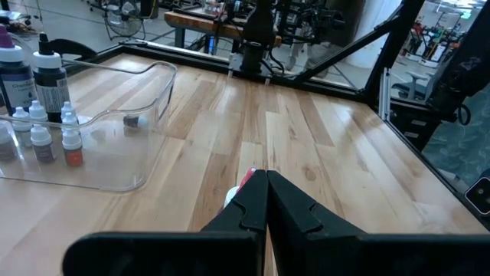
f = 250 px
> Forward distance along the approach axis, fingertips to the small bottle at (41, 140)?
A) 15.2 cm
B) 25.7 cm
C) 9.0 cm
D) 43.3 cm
A
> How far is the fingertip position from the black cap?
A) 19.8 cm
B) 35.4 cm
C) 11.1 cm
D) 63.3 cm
B
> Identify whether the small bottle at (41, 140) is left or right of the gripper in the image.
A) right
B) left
B
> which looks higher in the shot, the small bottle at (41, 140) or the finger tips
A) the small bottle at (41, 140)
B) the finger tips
A
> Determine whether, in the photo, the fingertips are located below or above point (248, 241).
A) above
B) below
A
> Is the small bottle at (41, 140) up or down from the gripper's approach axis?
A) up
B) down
B
